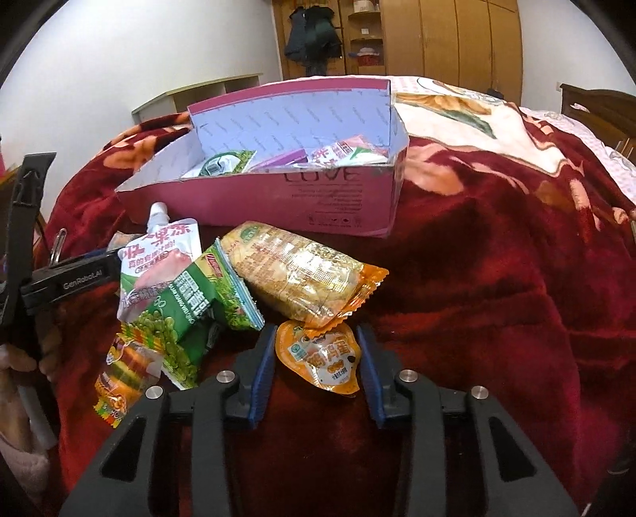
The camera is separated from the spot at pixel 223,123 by 27.3 centimetres.
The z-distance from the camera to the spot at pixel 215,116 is 26.5 centimetres.
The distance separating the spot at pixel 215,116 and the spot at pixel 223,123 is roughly 1.7 centimetres.
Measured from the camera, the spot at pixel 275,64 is 238.4 centimetres away.
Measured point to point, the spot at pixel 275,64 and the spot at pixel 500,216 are 355.6 centimetres apart.
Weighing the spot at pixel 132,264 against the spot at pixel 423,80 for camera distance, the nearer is the spot at pixel 132,264.
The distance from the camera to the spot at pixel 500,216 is 13.7 centimetres.
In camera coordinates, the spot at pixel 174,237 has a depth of 14.0 centimetres.
